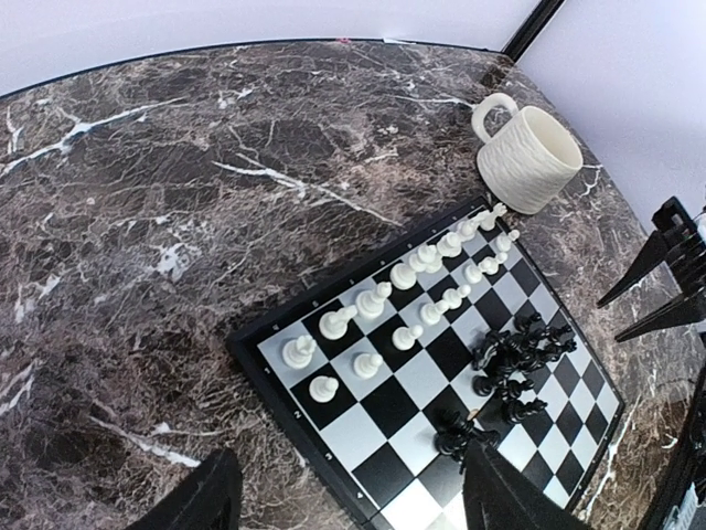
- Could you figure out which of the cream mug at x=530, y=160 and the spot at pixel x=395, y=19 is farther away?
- Probably the spot at pixel x=395, y=19.
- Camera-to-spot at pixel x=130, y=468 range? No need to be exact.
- Depth: 18 cm.
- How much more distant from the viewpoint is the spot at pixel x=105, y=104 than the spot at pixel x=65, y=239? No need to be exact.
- 6 cm, approximately.
